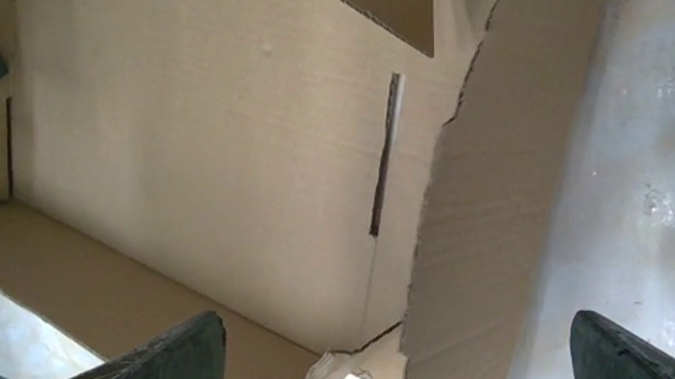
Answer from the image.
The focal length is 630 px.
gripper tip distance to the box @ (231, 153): 0.153 meters
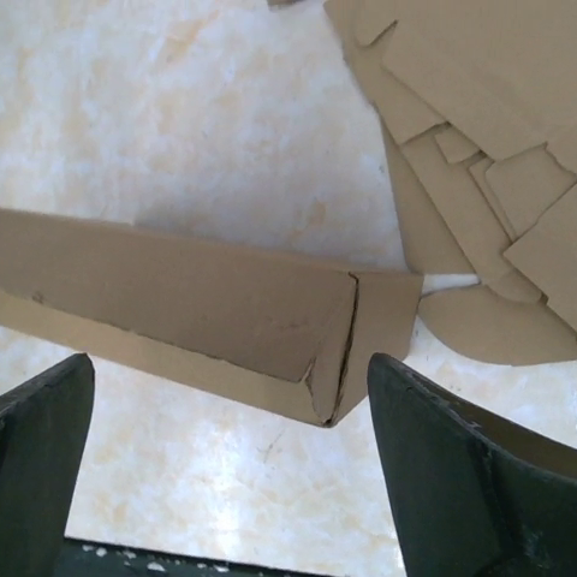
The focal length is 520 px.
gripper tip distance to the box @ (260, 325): 0.056 meters
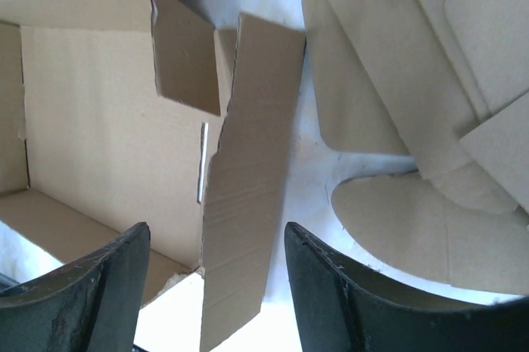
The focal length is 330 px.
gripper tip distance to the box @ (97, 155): 0.204 meters
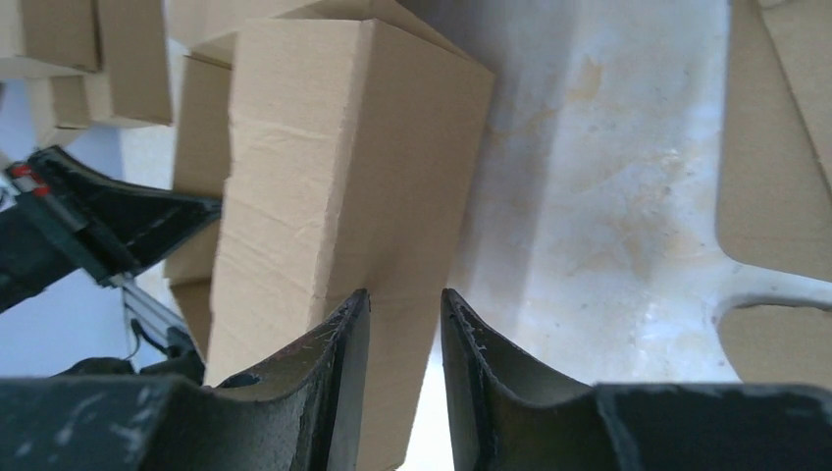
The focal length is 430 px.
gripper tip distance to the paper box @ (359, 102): 0.067 meters
